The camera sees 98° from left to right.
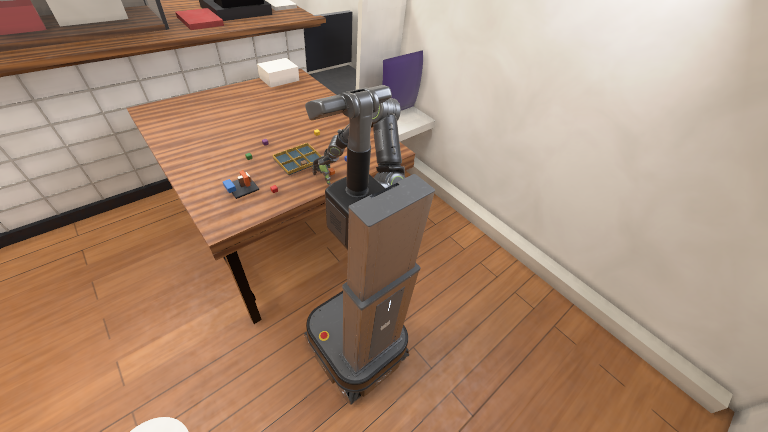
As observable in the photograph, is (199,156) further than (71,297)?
No

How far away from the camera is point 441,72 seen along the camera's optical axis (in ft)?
7.479

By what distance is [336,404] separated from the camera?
1596mm

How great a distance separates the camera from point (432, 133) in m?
2.589

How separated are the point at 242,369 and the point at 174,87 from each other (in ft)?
5.694

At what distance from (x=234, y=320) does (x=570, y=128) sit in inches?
81.54

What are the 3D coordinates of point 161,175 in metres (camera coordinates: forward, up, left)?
(2.392, 0.287, 1.578)

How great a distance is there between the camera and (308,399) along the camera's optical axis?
5.250 ft

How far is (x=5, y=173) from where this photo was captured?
1835 millimetres

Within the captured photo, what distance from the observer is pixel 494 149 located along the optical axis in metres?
2.208

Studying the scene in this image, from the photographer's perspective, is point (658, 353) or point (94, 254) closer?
point (658, 353)

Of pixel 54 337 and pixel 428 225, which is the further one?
pixel 428 225

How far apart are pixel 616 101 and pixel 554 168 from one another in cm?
46.5

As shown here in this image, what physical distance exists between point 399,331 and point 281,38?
210.1cm

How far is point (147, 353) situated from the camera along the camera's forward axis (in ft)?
5.499

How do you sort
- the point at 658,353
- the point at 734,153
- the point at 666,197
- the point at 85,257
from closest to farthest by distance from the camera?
the point at 734,153
the point at 666,197
the point at 658,353
the point at 85,257

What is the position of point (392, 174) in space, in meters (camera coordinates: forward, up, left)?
(1.105, 0.136, -0.028)

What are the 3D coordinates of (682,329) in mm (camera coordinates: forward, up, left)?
(1767, -595, -1564)

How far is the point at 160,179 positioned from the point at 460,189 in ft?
7.204

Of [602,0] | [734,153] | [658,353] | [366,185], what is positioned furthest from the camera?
[658,353]

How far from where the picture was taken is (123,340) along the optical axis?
1708 mm

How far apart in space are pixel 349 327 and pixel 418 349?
72.4 cm

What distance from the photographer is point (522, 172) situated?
2.118m
